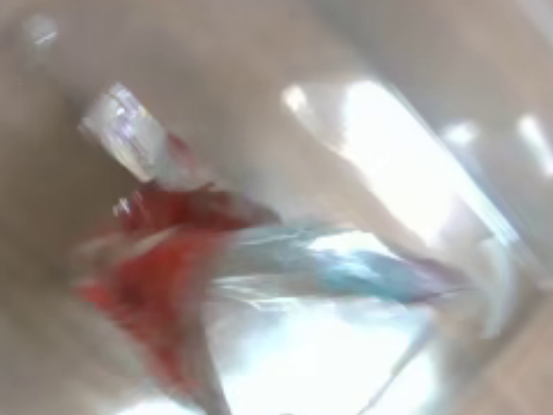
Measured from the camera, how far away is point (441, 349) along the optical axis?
0.288 meters

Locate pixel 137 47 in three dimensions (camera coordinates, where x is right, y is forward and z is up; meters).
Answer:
(-0.050, 0.268, 0.056)

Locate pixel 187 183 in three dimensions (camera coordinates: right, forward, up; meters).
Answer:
(-0.032, 0.268, 0.008)

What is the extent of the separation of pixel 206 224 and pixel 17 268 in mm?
67

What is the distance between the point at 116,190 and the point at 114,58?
46 mm

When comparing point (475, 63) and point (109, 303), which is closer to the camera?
point (109, 303)

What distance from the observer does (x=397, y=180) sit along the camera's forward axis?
28.9 centimetres

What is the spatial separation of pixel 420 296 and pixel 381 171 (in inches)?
1.93

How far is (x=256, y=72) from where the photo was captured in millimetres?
278

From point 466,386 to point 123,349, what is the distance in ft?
0.432

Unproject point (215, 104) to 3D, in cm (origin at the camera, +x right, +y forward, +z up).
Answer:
(-2.3, 27.3, 3.6)

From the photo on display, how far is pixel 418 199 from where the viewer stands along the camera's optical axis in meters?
0.290

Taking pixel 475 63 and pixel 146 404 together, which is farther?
pixel 475 63

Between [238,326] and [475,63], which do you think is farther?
[475,63]

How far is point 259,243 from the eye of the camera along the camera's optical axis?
0.269 m

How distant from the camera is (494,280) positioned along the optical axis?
295 millimetres

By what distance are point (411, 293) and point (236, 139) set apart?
0.087 m

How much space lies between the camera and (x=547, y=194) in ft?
0.996

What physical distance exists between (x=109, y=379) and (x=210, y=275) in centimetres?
5.1

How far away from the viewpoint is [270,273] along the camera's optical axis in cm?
27.0

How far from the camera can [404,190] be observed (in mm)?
289
